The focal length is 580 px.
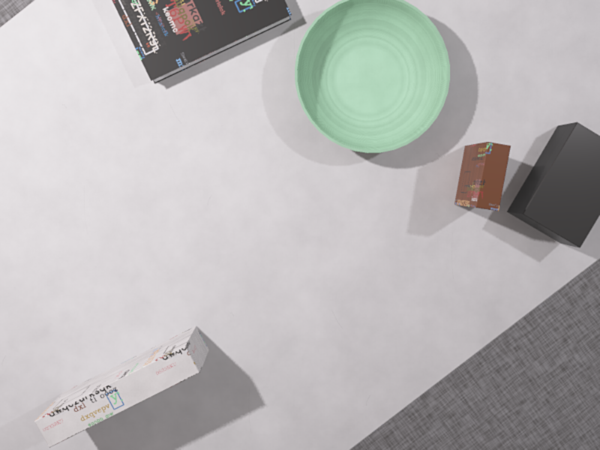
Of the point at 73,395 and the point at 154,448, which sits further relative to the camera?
the point at 154,448

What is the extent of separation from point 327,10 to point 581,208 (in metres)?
0.382

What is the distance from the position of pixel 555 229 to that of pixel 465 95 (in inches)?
7.73

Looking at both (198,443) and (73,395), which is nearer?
(73,395)

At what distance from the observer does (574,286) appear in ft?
4.646

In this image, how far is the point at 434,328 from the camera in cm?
74.8

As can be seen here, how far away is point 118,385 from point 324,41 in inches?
18.29

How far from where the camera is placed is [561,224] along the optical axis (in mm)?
693

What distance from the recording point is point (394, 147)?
687 mm

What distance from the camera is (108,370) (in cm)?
72.8

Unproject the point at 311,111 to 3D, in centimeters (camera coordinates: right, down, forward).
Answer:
(1.4, -13.5, 69.0)

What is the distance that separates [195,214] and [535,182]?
41.9 centimetres

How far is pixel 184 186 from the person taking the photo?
721mm

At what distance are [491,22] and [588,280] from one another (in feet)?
3.027

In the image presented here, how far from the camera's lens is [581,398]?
4.723 ft

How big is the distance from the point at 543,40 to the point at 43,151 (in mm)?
634

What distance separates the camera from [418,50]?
0.704 metres

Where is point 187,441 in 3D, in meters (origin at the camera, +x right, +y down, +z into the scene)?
(-0.144, 0.279, 0.747)

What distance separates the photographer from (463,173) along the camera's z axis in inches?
28.33

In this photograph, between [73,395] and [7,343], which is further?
[7,343]

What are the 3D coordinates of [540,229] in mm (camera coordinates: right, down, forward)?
(302, 6, 729)
